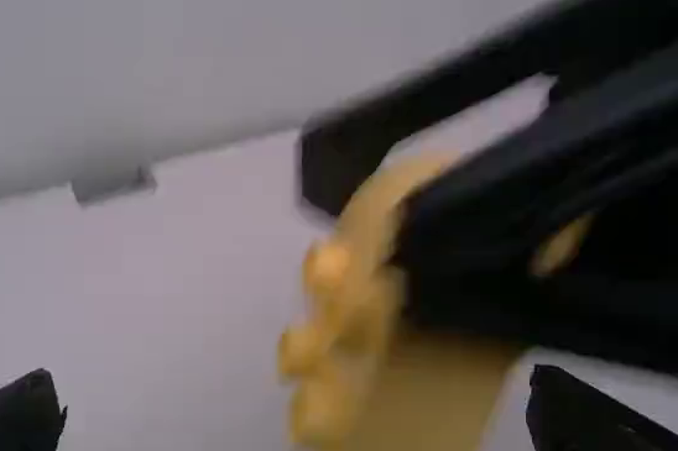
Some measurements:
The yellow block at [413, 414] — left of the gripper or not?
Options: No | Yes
No
